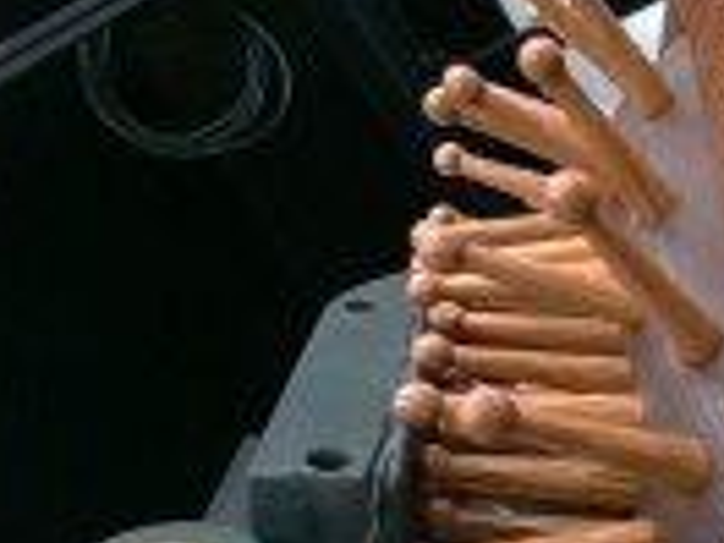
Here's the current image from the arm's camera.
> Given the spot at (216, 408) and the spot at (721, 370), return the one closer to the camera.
The spot at (721, 370).
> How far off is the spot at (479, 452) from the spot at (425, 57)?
Roughly 156.6 cm.
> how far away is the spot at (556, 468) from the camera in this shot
Roughly 8.8 cm.
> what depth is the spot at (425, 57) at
Roughly 162.3 cm.
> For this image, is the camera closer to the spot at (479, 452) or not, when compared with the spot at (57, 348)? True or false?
True.
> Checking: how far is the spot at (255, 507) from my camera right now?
Roughly 7.9 cm.
